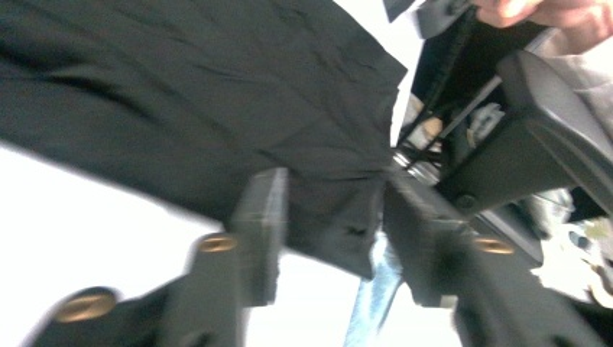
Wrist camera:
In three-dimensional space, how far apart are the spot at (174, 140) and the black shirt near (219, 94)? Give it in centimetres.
3.4cm
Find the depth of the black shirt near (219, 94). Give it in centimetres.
14.3cm
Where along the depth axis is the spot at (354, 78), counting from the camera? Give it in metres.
0.209m
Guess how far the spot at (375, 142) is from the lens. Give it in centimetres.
19.3cm
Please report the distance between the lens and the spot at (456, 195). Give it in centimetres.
35.9cm
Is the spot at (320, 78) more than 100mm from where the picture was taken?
yes
